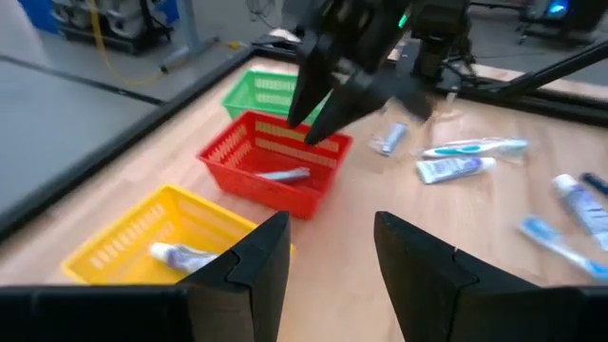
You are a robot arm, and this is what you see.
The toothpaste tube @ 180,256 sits 22.4 centimetres from the gripper's fingertips.
